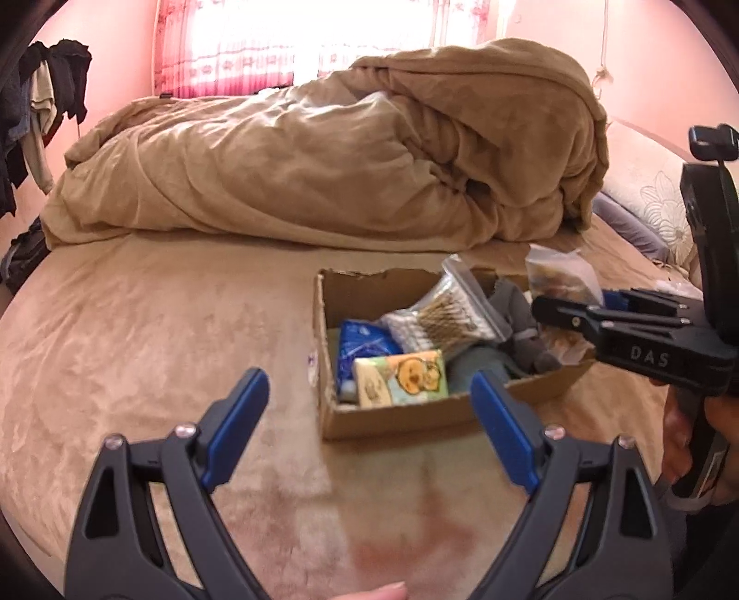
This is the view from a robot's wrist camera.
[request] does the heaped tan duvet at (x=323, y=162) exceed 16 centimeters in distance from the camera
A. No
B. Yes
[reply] B. Yes
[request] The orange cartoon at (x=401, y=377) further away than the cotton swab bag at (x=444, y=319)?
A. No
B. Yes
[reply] A. No
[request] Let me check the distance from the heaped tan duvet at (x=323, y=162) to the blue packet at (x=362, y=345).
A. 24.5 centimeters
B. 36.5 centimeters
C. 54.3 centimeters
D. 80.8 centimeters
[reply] A. 24.5 centimeters
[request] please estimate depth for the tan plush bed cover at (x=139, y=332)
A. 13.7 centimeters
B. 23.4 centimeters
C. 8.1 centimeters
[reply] B. 23.4 centimeters
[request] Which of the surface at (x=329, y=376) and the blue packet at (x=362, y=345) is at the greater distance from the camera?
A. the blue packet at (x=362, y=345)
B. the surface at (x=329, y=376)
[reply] A. the blue packet at (x=362, y=345)
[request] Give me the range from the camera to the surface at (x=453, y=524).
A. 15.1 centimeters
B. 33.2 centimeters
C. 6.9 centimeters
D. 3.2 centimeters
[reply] A. 15.1 centimeters
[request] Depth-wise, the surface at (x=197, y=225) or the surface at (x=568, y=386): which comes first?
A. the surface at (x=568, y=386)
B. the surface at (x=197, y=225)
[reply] A. the surface at (x=568, y=386)
